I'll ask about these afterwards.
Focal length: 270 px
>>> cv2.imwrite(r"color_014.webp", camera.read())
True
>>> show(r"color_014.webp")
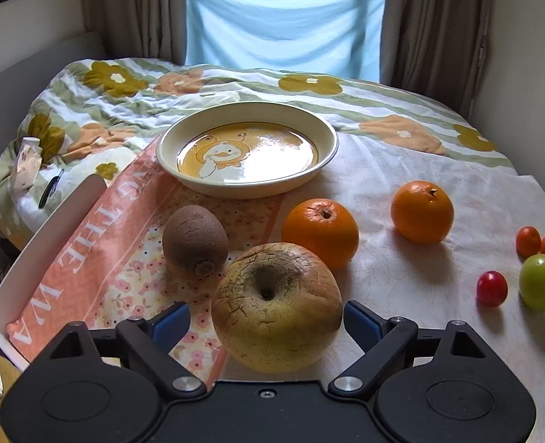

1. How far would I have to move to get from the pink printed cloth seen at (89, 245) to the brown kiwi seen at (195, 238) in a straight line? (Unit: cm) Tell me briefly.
roughly 11.7 centimeters
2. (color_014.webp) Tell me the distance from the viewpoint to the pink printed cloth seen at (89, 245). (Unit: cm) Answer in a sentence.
It's roughly 20.8 centimeters from the lens.
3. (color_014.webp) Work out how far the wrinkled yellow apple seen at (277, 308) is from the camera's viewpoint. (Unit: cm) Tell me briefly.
Roughly 12.0 centimeters.
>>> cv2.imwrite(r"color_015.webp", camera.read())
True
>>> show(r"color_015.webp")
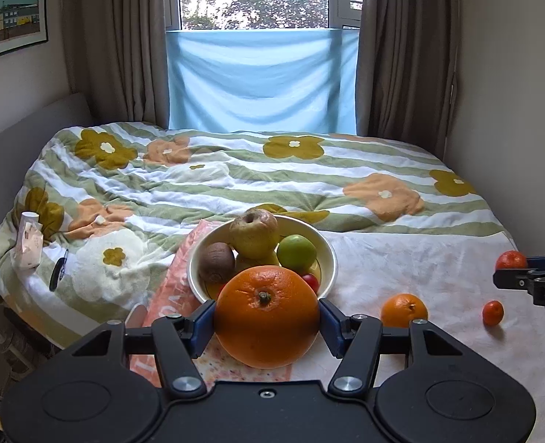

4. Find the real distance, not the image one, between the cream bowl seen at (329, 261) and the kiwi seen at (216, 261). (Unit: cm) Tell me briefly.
Looks like 15.1 centimeters.
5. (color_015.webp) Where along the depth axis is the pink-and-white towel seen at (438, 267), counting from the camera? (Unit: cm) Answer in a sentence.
Its depth is about 37.9 centimeters.
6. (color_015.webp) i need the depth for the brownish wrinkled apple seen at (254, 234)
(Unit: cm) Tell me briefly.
About 36.1 centimeters.
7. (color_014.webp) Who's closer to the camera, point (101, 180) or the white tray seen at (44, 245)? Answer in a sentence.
The white tray seen at (44, 245) sits closer.
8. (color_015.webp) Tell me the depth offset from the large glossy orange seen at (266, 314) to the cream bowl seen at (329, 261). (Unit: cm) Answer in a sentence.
My estimate is 24.3 centimeters.
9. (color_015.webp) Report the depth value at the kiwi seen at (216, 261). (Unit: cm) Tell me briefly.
Roughly 34.7 centimeters from the viewpoint.
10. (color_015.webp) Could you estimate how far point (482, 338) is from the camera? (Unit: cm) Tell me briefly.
Somewhere near 26.9 centimeters.
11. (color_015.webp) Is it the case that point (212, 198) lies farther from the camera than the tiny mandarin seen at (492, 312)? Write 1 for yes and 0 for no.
1
